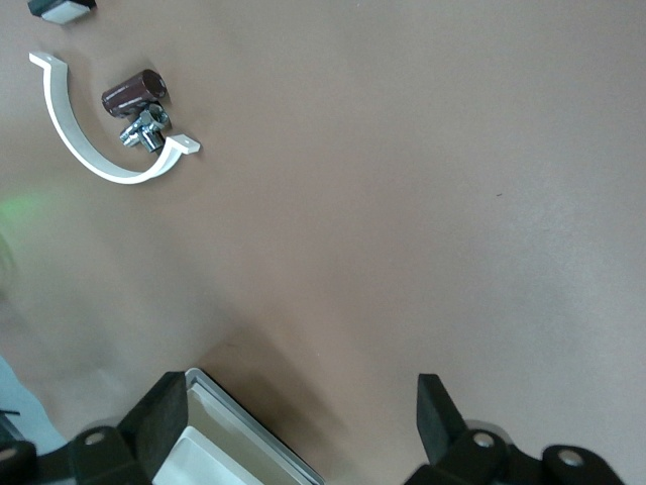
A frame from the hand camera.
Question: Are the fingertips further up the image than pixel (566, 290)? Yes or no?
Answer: no

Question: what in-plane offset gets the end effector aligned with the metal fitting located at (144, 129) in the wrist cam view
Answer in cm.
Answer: left by 18.1, up by 16.3

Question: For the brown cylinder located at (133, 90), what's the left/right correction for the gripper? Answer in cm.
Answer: left by 18.0

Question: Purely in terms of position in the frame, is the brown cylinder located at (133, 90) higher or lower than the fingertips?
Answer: higher

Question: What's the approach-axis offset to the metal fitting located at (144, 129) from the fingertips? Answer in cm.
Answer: 26.0

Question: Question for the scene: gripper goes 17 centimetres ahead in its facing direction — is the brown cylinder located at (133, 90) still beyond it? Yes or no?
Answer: yes

